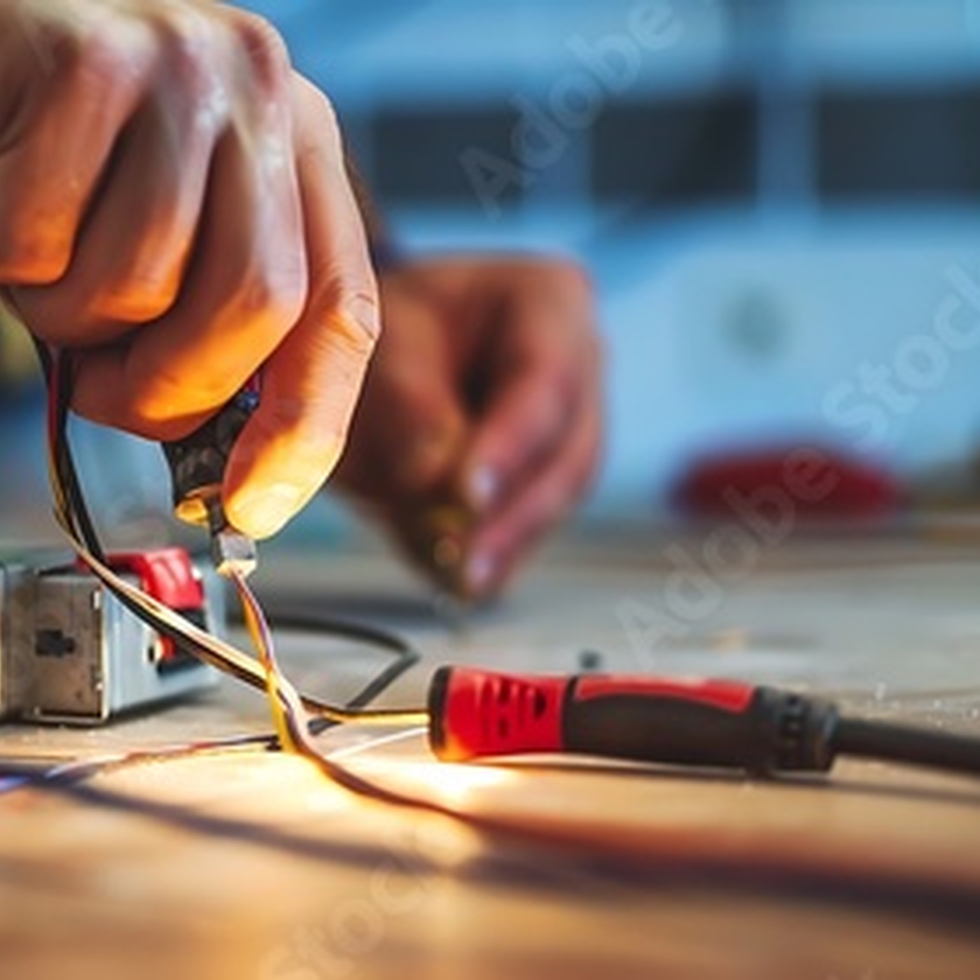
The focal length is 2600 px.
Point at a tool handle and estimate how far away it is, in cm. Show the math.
Position in the image: (628, 719)
Opposite edges: (428, 708), (831, 733)
Size in pixels = sqrt((831 - 428)**2 + (733 - 708)**2) = 404 px
Actual size ~ 9.0 cm
Depth = focal length * actual size / size in pixels = 2600 * 9.0 / 404 = 57.9 cm
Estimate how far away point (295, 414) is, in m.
0.606
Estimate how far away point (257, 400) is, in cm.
61.2
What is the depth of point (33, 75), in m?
0.578
